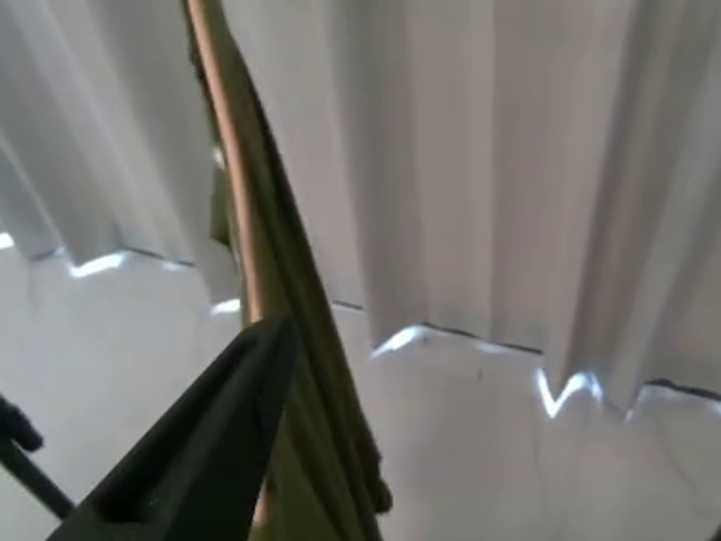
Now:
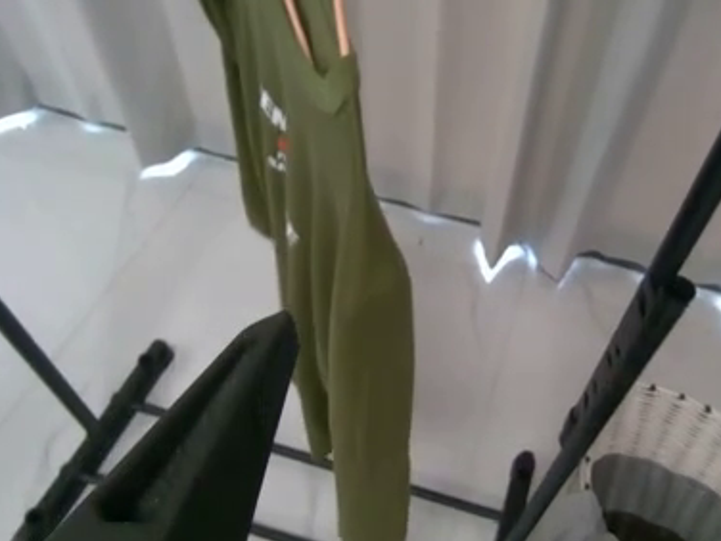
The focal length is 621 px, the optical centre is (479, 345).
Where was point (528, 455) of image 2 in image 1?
out of view
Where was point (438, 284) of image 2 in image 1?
[498, 419]
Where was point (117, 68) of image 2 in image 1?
[190, 218]
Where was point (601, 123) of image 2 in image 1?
[664, 262]
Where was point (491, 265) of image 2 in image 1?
[555, 397]
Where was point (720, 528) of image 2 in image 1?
out of view
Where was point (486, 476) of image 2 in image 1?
out of view
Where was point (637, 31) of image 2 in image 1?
[699, 175]
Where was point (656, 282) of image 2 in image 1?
out of view
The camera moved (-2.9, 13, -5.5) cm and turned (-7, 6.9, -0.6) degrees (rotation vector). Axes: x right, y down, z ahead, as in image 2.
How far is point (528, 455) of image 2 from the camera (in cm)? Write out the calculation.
Match in image 1: out of view, so can't triangulate
Depth ≈ 115.4 cm
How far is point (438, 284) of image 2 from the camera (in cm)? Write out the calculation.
Match in image 1: (498, 419)
Lens distortion: small
Corrected for the turn = (498, 419) rotated by (7, -6.9, 0.6) degrees = (423, 343)
Shift in y = 343 − 284 = 59 px
Pixels from centre = 343 − 345 = -2 px
Depth = (focal length × move down − pixels from centre × move ahead) ÷ shift = (621 × 13 − (-2) × (-5.5)) ÷ 59 = (8073 − 11) ÷ 59 = 8062 ÷ 59 = 136.6 cm
